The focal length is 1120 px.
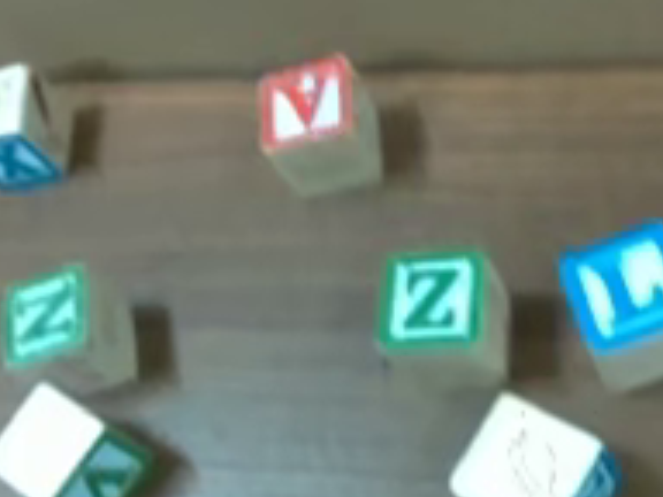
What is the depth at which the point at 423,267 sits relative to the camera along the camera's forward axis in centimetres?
32.2

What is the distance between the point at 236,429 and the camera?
350mm

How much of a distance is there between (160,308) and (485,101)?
12.8 cm

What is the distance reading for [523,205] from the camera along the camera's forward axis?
0.351m

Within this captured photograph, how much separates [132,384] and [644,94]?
7.45 inches

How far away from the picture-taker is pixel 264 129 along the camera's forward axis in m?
0.366

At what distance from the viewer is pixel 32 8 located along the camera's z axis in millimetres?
410

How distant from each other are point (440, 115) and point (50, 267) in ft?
0.488

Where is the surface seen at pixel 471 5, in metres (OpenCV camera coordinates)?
(0.044, -0.074, 0.350)

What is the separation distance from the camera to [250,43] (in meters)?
0.396

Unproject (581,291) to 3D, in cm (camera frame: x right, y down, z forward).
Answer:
(6.8, 1.2, 29.6)

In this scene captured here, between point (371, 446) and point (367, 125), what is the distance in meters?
0.104

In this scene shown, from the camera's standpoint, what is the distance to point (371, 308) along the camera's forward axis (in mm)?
354

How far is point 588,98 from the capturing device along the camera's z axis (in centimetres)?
36.0

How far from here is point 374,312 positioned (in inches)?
13.89

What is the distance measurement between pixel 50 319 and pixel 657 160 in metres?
0.196

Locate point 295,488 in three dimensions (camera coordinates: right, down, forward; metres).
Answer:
(-0.010, 0.072, 0.332)
